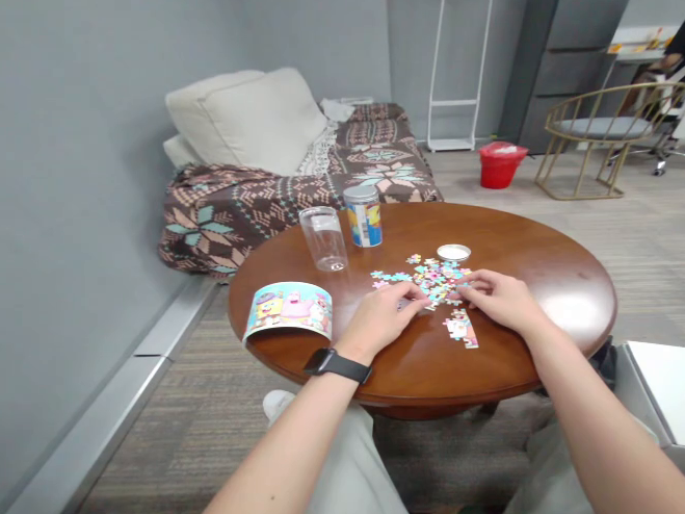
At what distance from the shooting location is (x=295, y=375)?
36.6 centimetres

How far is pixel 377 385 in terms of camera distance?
326 mm

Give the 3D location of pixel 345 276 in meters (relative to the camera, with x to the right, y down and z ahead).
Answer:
(0.006, 0.046, 0.576)

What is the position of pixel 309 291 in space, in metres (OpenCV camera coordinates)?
(-0.043, 0.063, 0.439)

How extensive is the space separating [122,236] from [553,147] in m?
2.45

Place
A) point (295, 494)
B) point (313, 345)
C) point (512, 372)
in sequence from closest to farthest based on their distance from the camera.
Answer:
point (295, 494) → point (512, 372) → point (313, 345)

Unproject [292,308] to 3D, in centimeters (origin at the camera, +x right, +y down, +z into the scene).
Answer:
(-6.0, 8.4, 39.7)

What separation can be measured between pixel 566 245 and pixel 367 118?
2.57 meters

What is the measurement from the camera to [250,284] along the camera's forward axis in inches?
21.34

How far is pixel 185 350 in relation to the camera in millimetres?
1172

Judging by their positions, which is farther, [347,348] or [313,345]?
[313,345]

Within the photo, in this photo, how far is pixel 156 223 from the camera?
1348 mm

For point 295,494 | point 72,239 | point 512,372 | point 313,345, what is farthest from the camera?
point 72,239

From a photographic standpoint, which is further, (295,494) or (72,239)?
(72,239)

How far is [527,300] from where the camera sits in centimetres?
34.1

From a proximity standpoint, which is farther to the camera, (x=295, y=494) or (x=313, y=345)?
(x=313, y=345)

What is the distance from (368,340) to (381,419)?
65.2 centimetres

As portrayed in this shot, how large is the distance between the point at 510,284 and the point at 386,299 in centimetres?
15.3

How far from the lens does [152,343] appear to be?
44.86 inches

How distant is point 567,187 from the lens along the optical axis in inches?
79.94

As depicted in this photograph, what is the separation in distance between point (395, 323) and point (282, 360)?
148mm

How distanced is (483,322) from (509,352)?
6.1cm

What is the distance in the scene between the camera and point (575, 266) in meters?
0.47
